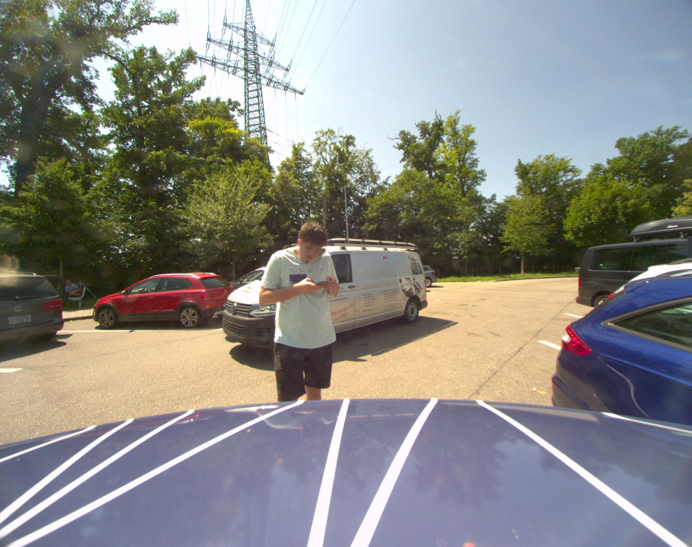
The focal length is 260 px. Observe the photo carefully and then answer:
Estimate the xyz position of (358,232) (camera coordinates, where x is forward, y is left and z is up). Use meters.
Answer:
(28.89, -1.45, 4.58)

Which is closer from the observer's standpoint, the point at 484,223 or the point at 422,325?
the point at 422,325

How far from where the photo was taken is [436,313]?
8783 mm

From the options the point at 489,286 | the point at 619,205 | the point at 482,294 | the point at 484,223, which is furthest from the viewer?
the point at 484,223

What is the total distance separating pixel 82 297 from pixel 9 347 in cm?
703

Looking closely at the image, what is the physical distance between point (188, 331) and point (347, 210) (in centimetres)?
2527

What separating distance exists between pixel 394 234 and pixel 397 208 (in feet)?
12.5

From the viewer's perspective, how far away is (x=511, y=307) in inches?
368

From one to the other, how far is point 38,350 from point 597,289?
524 inches

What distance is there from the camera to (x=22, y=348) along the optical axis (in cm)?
614

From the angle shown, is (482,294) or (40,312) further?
(482,294)

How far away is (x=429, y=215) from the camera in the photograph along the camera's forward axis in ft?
97.8

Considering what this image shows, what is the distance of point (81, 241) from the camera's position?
40.2 ft

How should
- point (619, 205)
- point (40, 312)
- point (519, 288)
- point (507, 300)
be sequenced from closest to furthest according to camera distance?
point (40, 312) < point (507, 300) < point (519, 288) < point (619, 205)

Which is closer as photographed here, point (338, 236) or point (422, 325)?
point (422, 325)

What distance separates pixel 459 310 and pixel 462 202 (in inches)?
1000

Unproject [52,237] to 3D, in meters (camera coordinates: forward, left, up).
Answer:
(11.66, 13.09, 1.59)

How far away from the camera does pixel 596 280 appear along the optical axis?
6.56 metres

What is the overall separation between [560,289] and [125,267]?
28137 mm

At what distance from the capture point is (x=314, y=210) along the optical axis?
93.7 ft

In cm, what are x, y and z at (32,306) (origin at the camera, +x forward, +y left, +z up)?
(546, 653, -69)

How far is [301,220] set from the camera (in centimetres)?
2483

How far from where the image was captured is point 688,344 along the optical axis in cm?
126
